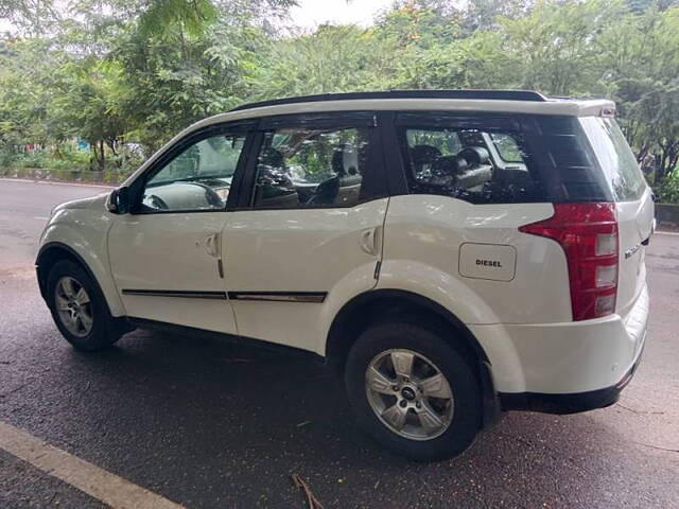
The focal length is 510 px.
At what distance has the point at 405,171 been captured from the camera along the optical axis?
2.56 metres

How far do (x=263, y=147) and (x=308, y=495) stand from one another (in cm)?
191

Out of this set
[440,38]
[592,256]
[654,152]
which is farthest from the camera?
[440,38]

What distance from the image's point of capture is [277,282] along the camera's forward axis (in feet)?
9.55

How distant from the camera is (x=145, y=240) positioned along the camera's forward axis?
11.1ft

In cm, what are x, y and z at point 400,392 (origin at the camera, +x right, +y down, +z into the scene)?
(32, 72, 265)

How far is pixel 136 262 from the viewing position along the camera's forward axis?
348 centimetres

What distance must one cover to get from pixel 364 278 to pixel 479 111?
972mm

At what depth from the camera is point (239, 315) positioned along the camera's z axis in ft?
10.4

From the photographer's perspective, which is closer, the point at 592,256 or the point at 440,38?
the point at 592,256

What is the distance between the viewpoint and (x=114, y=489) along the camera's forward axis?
2.44 metres

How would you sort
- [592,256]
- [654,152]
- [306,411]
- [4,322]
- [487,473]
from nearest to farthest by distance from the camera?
[592,256], [487,473], [306,411], [4,322], [654,152]

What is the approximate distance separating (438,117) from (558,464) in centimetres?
187

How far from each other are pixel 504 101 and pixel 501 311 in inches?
38.2

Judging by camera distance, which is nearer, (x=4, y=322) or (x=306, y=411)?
(x=306, y=411)

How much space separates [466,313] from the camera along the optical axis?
2334mm

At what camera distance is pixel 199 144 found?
3.37 metres

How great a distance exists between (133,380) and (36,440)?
756mm

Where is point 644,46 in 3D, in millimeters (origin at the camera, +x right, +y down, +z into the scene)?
(5830, -3985, 9711)

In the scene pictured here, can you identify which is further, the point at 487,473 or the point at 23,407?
the point at 23,407

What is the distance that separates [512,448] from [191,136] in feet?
8.86

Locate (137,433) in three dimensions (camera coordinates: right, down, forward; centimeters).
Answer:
(-115, 101, 288)

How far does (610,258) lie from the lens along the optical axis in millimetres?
2189
